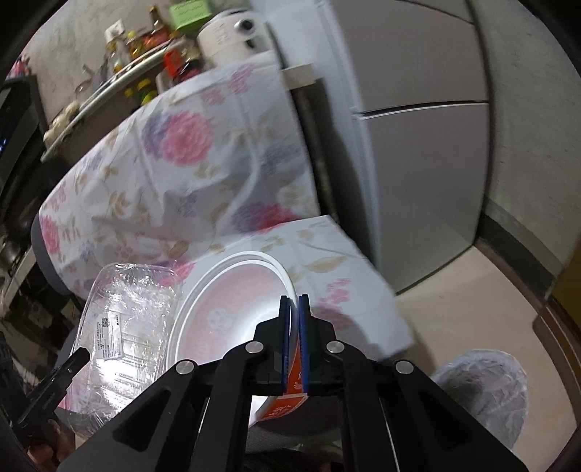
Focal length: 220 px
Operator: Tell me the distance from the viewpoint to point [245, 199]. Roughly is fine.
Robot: roughly 0.42 meters
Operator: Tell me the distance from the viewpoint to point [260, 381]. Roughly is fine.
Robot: roughly 0.06 meters
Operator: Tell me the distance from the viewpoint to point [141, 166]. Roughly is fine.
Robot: roughly 0.35 meters
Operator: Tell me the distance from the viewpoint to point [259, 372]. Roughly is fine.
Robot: roughly 0.07 meters
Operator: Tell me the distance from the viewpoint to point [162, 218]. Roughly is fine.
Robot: roughly 0.40 meters
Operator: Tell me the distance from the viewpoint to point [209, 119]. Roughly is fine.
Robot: roughly 0.34 meters
